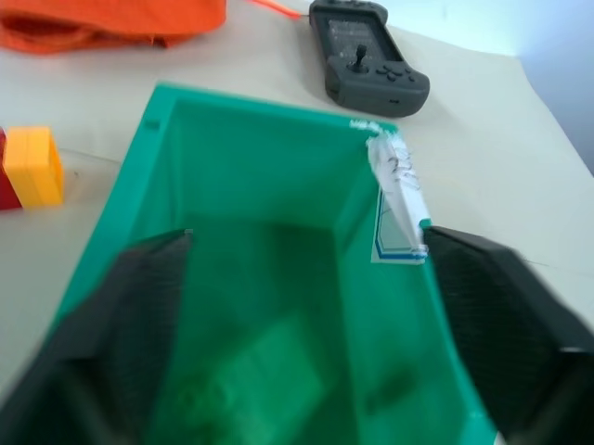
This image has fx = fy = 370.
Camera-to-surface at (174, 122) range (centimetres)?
17.6 cm
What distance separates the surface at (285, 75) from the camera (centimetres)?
38.8 cm
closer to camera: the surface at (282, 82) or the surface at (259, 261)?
The surface at (259, 261)
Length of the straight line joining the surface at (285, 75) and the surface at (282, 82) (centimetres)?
1.4 cm
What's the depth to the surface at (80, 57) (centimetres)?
33.9 cm
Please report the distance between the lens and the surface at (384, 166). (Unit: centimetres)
17.2 cm
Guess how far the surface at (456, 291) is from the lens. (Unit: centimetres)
8.3 cm
